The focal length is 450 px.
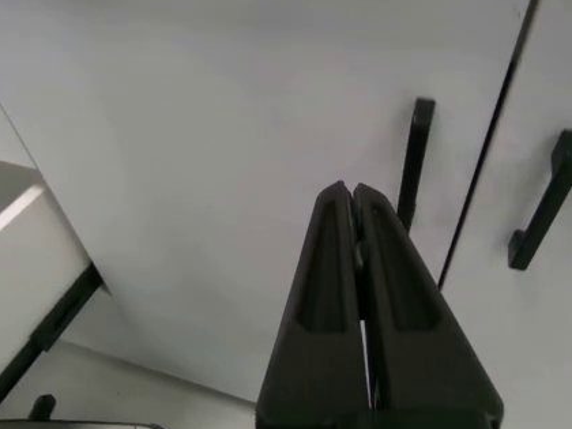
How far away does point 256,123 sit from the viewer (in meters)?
0.291

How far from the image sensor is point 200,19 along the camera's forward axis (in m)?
0.245

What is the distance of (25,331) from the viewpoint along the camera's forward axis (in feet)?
1.667

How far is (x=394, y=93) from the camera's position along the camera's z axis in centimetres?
23.9

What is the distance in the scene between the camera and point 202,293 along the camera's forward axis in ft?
1.711

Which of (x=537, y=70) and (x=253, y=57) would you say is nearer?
(x=537, y=70)

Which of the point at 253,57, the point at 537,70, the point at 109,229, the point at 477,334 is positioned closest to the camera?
the point at 537,70

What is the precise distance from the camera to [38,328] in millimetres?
522

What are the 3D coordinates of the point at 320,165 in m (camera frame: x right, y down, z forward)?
(0.024, -0.033, 0.300)

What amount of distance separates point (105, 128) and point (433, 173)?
0.248 metres

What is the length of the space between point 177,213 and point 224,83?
16.8 cm

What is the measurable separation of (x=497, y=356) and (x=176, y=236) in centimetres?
33.5

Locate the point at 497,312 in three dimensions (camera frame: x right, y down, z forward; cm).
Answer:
(18.0, 8.4, 36.2)

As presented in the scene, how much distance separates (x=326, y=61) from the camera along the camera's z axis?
0.782ft

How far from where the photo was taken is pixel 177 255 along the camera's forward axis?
1.551 ft

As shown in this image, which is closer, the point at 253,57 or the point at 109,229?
the point at 253,57

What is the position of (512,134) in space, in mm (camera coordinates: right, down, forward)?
(125, -44, 233)

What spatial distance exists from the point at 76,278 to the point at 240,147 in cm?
35.9

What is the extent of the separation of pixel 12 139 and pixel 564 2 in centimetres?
43.5

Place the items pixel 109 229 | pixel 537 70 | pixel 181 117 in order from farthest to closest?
1. pixel 109 229
2. pixel 181 117
3. pixel 537 70

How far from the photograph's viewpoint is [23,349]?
510 mm

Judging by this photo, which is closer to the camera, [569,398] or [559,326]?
[559,326]

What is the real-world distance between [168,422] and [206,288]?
16.06 inches
